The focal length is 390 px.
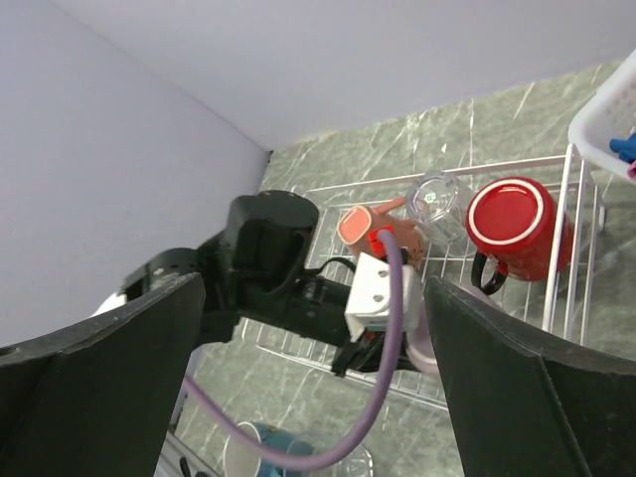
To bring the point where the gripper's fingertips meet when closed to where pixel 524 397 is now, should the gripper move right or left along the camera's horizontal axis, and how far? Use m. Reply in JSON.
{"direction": "right", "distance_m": 0.044}

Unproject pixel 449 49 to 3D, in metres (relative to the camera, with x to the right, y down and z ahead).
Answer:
(0.182, -0.274, 0.567)

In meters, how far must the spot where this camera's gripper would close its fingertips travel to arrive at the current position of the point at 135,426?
0.073

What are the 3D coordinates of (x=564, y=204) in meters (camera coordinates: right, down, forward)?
(0.212, -0.029, 0.343)

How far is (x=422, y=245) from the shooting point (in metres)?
0.523

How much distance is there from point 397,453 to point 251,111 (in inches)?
29.21

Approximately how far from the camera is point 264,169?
1059 mm

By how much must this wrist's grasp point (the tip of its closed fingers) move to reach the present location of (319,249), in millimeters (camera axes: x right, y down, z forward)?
(-6, 7, 594)

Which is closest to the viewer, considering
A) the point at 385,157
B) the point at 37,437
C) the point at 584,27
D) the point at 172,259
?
the point at 37,437

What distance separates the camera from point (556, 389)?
0.064 metres

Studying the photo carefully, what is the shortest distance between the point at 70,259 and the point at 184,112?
404mm

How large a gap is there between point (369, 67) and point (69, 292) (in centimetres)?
69.4

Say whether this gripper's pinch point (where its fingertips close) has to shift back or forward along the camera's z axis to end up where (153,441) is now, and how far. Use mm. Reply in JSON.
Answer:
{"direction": "back", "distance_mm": 39}

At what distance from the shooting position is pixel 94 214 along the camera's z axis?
77.5 cm

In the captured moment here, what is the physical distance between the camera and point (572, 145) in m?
0.353

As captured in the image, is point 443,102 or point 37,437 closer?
point 37,437

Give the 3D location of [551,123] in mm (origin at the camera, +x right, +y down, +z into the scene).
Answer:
(304, -152, 522)

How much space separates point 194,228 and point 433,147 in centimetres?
57.5

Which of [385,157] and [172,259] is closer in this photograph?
[172,259]

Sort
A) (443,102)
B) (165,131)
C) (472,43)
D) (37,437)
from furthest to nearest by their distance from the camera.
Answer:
(165,131)
(443,102)
(472,43)
(37,437)

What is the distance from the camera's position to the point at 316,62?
26.81 inches

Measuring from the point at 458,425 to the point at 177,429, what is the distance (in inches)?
34.48

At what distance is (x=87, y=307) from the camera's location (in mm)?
767

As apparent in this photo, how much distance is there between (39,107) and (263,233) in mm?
679

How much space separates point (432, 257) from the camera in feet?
1.829

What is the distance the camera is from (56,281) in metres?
0.729

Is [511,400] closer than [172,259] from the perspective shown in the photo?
Yes
